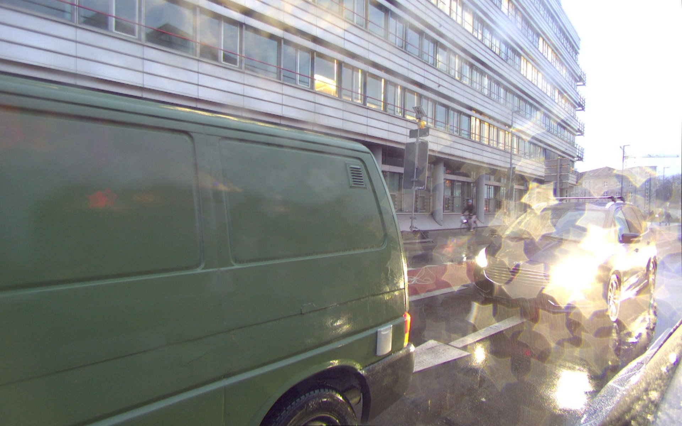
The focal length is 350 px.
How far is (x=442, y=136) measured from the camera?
794 inches

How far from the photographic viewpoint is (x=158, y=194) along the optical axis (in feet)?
3.89

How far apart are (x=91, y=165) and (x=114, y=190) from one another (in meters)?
0.10

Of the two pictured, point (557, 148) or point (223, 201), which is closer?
point (223, 201)

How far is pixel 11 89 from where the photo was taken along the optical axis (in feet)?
3.49

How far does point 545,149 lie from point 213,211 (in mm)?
39492

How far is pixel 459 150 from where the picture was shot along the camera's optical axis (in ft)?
70.8

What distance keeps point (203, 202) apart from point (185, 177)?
0.34ft

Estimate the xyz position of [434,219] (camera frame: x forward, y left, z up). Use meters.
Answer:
(21.06, -5.84, -0.64)

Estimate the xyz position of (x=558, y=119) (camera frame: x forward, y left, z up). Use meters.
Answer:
(36.55, -23.02, 8.92)

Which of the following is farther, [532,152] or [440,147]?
[532,152]

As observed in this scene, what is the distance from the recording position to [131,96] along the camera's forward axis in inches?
52.1

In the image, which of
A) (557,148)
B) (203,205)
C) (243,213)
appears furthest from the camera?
(557,148)

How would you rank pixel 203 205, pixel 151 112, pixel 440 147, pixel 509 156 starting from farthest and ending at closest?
pixel 509 156, pixel 440 147, pixel 203 205, pixel 151 112

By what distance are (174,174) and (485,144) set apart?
84.0 ft

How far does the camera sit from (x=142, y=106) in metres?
1.28

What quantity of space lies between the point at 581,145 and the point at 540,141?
649 inches

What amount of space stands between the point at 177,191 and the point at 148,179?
97 mm

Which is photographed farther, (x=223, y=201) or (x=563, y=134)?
(x=563, y=134)

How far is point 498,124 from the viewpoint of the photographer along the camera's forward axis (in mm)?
25816

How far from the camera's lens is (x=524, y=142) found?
30121 millimetres

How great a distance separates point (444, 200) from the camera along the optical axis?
75.7ft

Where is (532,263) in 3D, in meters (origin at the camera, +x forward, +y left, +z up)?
(4.89, -2.72, -0.73)
